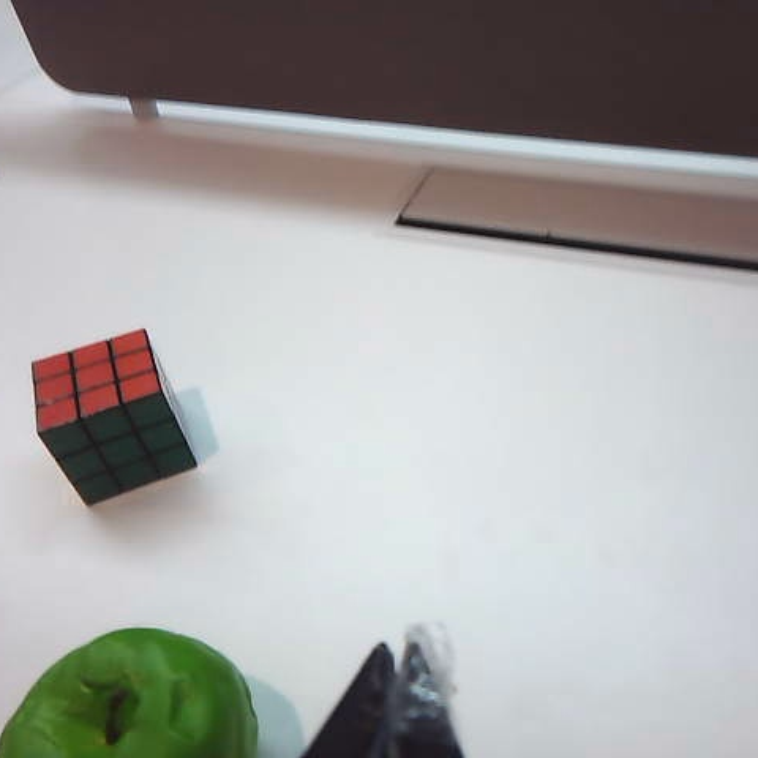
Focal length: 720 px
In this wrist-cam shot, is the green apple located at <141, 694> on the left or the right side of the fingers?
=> left
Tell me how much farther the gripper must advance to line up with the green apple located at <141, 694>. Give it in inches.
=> 3.2 in
